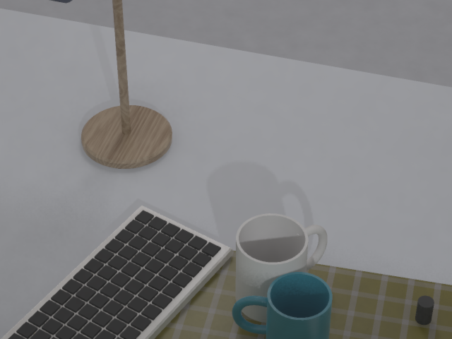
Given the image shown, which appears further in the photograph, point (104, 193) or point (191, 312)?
point (104, 193)

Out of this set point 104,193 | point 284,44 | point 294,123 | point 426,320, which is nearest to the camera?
point 426,320

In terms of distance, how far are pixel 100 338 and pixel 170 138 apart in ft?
1.11

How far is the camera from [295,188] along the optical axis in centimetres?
149.6

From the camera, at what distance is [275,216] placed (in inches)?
52.30

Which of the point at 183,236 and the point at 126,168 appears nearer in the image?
the point at 183,236

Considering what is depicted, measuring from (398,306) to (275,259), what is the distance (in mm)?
146

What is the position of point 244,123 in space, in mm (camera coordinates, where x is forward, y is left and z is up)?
(1590, -24, 60)

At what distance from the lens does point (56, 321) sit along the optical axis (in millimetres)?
1313

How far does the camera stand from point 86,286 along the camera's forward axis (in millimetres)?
1356

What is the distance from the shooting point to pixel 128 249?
4.574 ft

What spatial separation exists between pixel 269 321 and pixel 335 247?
185 mm

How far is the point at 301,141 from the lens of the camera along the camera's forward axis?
156.2 cm

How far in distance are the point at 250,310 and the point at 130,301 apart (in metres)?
0.13

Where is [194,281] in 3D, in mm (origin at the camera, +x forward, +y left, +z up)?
(1361, 35, -124)

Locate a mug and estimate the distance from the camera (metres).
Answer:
(272, 247), 1.361 metres

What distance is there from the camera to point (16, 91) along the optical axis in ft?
5.38

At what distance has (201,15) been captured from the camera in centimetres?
339.3
